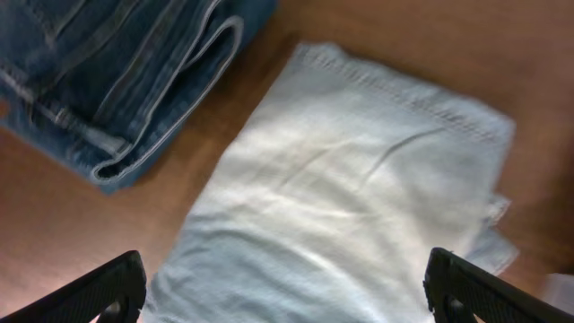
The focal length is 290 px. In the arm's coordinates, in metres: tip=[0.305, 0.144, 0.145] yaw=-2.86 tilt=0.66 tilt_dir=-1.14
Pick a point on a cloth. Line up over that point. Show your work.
Cloth: pixel (350, 187)
Going straight down, the gripper lands at: (305, 240)
Gap right in the picture: about 0.033 m
Gap up in the picture: about 0.039 m
Picture right, in the arm's axes = (cos(yaw), sin(yaw)) = (cos(-2.86), sin(-2.86)) = (-0.961, -0.278)
Picture up, in the arm's axes = (-sin(yaw), cos(yaw)) = (0.278, -0.961)
Move = gap right * picture right + gap up * picture up = 0.033 * (-0.961, -0.278) + 0.039 * (0.278, -0.961) = (-0.021, -0.047) m
Goal = tip + move = (0.305, 0.144) + (-0.021, -0.047) = (0.284, 0.097) m
Length of the move = sqrt((-0.021)^2 + (-0.047)^2) = 0.051 m
Already lined up (within 0.02 m)? 0.051 >= 0.02, so no
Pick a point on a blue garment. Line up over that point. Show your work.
Blue garment: pixel (114, 64)
Going straight down, the gripper lands at: (305, 240)
Gap right in the picture: about -0.151 m
Gap up in the picture: about 0.134 m
Picture right, in the arm's axes = (cos(yaw), sin(yaw)) = (cos(-2.86), sin(-2.86)) = (-0.961, -0.278)
Picture up, in the arm's axes = (-sin(yaw), cos(yaw)) = (0.278, -0.961)
Move = gap right * picture right + gap up * picture up = -0.151 * (-0.961, -0.278) + 0.134 * (0.278, -0.961) = (0.182, -0.087) m
Goal = tip + move = (0.305, 0.144) + (0.182, -0.087) = (0.487, 0.057) m
Length of the move = sqrt(0.182^2 + (-0.087)^2) = 0.202 m
Already lined up (within 0.02 m)? 0.202 >= 0.02, so no
